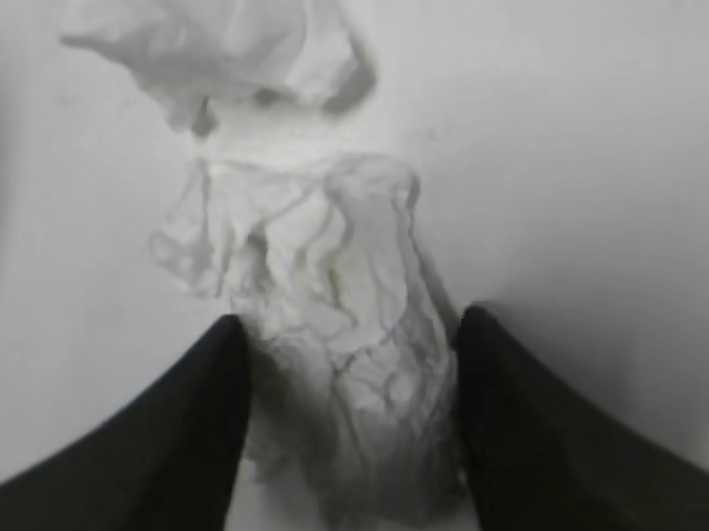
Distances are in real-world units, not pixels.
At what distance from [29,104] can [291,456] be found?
3.74 inches

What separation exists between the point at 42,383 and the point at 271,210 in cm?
7.3

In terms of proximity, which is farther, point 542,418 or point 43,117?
point 43,117

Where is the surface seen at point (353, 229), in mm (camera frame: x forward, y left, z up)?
(105, 0, 7)

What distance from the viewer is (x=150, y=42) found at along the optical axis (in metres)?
0.086

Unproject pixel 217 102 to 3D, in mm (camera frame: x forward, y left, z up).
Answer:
(115, 29, 35)

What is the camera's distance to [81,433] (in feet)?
0.429

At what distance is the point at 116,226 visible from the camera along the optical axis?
122mm

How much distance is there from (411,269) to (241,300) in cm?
3.4

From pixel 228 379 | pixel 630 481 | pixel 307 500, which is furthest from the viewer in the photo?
pixel 307 500

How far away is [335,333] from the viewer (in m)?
0.103

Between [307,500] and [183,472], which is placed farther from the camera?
[307,500]

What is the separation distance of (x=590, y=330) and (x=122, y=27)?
103 millimetres

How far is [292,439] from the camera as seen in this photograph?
115mm

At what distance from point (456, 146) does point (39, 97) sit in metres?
0.091

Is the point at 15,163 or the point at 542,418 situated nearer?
the point at 542,418

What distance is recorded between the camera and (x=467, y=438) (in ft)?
0.360

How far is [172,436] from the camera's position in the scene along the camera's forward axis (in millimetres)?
76

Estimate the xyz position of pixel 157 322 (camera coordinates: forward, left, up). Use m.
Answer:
(0.125, 0.045, -0.013)

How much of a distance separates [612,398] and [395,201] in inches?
2.45

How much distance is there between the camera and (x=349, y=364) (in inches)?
4.06

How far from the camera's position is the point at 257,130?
11.7 centimetres

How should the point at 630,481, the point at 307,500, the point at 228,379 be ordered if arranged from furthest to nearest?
the point at 307,500
the point at 228,379
the point at 630,481
